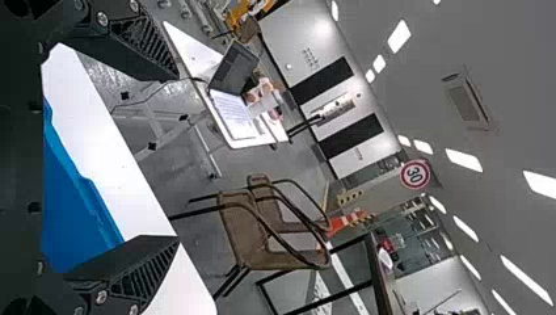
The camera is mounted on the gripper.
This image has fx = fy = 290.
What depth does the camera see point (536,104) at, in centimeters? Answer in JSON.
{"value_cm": 260.2}
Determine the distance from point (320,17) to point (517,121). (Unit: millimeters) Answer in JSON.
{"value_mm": 6545}
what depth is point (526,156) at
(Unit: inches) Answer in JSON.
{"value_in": 124.4}
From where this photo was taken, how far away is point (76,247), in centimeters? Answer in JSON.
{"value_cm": 31.7}
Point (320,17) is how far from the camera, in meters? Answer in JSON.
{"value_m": 8.245}
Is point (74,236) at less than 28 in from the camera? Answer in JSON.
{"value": true}
